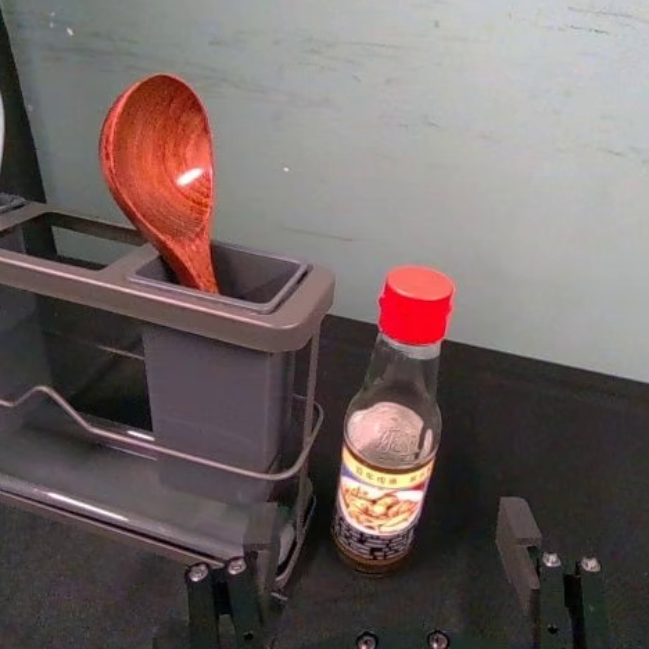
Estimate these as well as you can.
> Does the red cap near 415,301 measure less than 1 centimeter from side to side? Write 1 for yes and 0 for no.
0
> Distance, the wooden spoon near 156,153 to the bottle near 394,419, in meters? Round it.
roughly 0.15 meters
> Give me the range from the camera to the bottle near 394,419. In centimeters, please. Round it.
24 centimeters from the camera.
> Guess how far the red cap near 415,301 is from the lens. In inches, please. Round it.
The red cap near 415,301 sits about 8 inches away.
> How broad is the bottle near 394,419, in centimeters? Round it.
The bottle near 394,419: about 4 centimeters.
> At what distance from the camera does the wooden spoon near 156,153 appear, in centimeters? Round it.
Approximately 23 centimeters.
